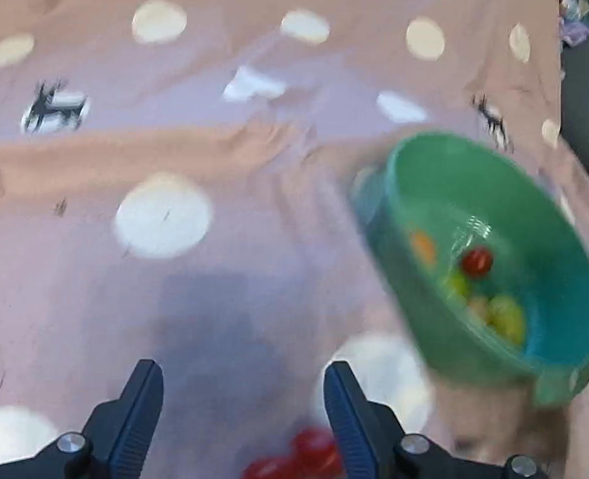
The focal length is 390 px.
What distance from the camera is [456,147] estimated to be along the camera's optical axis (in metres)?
0.29

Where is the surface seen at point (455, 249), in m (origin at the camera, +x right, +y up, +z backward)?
(0.139, -0.006, -0.310)

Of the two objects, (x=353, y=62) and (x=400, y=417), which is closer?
(x=400, y=417)

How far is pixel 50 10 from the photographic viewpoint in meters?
0.37

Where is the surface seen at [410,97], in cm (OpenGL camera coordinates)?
(16.0, 19.2, -47.9)

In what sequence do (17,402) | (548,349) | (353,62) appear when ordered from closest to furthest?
(17,402), (548,349), (353,62)

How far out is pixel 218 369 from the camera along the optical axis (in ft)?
0.65

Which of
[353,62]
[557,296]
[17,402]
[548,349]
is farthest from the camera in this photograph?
[353,62]

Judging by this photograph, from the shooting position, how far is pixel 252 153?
0.30 metres

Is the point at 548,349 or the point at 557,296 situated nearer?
the point at 548,349

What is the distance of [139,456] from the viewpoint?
0.256 feet

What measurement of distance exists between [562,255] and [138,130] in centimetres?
36.3

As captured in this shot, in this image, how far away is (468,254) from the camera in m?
0.29

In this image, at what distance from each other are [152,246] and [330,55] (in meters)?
0.37

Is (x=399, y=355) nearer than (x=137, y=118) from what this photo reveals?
Yes

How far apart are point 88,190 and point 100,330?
0.371 ft

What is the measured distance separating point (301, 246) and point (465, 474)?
0.20 meters

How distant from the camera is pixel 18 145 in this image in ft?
0.73

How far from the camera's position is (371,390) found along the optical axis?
0.647 feet

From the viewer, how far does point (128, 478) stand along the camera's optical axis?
0.222 feet

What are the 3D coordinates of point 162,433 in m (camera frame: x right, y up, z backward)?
(-0.066, -0.098, -0.169)

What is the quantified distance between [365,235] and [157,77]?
0.27 m

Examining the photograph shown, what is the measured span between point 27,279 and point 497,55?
2.259ft
